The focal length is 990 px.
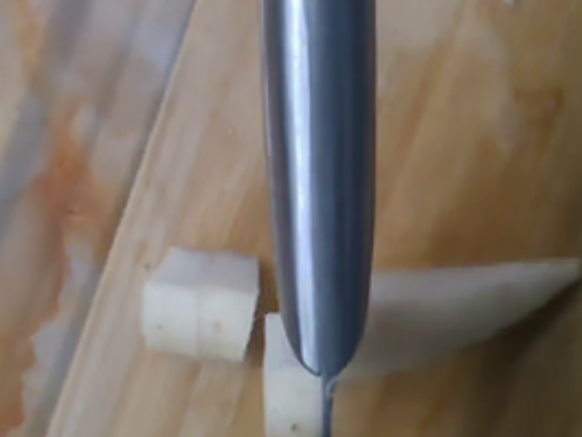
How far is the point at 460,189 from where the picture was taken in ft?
1.029

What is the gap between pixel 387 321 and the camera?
30.9 centimetres

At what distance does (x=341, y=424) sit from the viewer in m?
0.331

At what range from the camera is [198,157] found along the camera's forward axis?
31.7 centimetres

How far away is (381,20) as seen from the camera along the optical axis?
304mm

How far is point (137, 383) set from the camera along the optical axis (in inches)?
13.11

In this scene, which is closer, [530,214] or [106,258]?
[530,214]

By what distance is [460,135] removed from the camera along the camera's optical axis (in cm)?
31.0

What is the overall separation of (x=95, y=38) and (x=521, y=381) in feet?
0.589

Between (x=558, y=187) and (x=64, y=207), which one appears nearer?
(x=558, y=187)

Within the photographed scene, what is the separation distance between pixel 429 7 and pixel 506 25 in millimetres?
24

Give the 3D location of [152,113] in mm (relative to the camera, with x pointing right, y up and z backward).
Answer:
(-46, 35, -330)

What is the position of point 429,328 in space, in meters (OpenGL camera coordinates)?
(0.043, -0.034, -0.310)

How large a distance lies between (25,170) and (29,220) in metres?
0.017

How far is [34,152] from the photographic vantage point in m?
0.336

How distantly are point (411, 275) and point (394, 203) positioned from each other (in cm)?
2.4

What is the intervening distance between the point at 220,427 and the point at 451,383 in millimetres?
78

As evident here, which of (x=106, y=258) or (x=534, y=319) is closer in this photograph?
(x=534, y=319)

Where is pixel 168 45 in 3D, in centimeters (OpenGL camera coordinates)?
(-4.0, 5.7, -32.5)

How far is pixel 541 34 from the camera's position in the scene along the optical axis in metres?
0.302

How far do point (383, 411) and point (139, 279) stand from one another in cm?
9.1
